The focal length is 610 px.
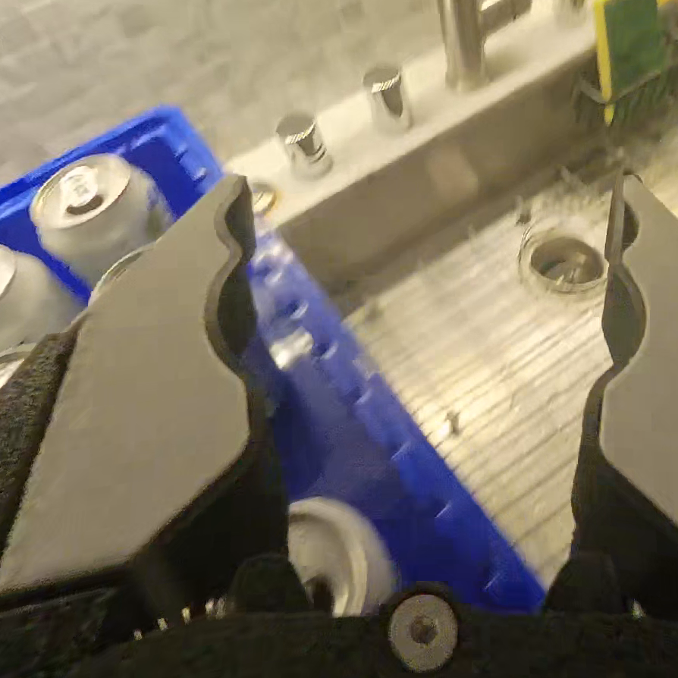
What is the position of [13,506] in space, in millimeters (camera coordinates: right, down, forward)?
(-33, 16, 76)

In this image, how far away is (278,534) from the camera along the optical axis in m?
0.086

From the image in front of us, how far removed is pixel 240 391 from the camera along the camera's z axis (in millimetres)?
85

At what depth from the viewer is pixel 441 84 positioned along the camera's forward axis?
0.658 m

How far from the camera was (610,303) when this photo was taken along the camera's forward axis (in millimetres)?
106

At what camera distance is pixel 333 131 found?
665 millimetres

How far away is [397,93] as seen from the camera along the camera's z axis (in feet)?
1.951

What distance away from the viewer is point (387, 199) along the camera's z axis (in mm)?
667

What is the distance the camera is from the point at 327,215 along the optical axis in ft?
2.097

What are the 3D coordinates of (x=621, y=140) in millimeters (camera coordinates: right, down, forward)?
(389, -277, 754)

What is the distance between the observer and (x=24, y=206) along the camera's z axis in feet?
1.411
